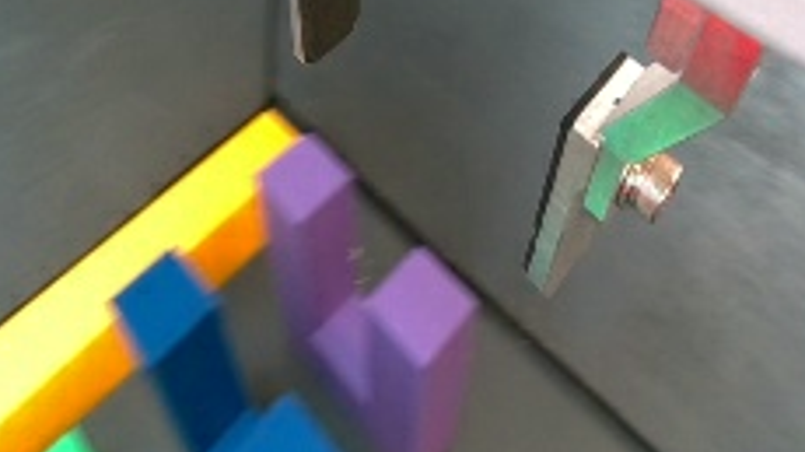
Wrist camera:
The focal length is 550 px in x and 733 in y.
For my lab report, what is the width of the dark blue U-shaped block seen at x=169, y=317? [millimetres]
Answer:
28 mm
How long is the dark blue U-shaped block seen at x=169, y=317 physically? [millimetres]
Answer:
68 mm
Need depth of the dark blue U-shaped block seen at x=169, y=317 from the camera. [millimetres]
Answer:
201 mm
